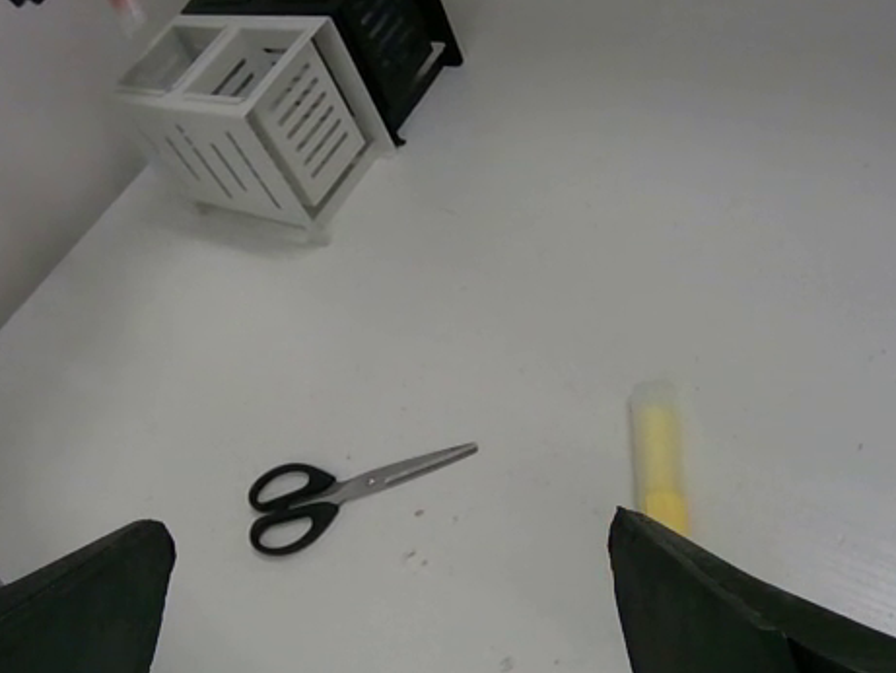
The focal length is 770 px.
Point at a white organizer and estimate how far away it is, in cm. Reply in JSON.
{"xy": [249, 107], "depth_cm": 52.7}
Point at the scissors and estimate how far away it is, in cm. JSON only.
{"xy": [319, 500], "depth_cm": 49.6}
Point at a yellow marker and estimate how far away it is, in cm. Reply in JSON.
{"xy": [652, 407], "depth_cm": 43.6}
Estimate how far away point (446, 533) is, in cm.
45.3
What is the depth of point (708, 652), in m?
0.100
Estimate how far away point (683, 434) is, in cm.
42.5
